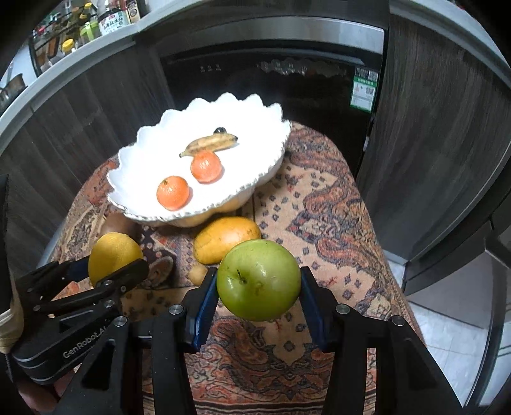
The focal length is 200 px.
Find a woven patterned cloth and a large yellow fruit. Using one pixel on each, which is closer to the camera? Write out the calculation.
Woven patterned cloth: pixel (251, 368), depth ~ 15.0 cm
Large yellow fruit: pixel (222, 234), depth ~ 19.9 cm
Depths: 15.0 < 19.9
Answer: woven patterned cloth
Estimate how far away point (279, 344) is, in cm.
16.1
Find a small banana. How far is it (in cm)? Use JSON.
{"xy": [220, 140], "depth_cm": 29.8}
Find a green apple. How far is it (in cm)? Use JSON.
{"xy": [258, 277], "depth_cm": 9.2}
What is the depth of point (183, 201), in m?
0.252
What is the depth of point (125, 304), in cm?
19.4
